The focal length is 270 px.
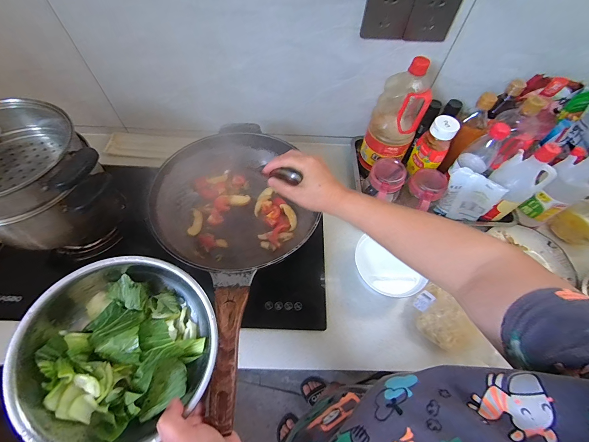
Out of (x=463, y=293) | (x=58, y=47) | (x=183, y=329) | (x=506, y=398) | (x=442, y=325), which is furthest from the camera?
(x=58, y=47)

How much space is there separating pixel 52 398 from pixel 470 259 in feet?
1.559

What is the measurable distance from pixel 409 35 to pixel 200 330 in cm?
65.8

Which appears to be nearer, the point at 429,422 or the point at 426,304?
the point at 429,422

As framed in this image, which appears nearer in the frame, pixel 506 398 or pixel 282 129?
pixel 506 398

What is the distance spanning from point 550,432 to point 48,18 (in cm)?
93.9

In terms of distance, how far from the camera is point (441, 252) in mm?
319

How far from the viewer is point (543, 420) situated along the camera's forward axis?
187mm

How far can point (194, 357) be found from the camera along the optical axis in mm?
339

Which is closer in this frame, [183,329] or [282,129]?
[183,329]

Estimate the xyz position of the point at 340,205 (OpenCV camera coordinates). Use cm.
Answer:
(6.4, -2.1, 37.0)

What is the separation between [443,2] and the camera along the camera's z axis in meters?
0.496

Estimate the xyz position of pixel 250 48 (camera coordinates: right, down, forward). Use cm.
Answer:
(-9.2, -36.4, 56.9)

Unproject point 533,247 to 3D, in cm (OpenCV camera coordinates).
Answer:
(56.9, 6.3, 64.1)

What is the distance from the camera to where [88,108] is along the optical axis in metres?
0.711

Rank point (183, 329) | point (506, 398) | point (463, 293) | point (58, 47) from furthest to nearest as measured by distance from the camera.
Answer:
point (58, 47) → point (183, 329) → point (463, 293) → point (506, 398)

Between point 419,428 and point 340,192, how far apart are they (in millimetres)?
260

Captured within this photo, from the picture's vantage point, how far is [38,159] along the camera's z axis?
51.1 cm

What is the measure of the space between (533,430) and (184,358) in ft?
1.105

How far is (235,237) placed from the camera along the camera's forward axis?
0.558 metres

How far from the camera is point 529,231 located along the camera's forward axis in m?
0.648

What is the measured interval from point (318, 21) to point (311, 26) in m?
0.015

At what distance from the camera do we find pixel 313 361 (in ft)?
1.686
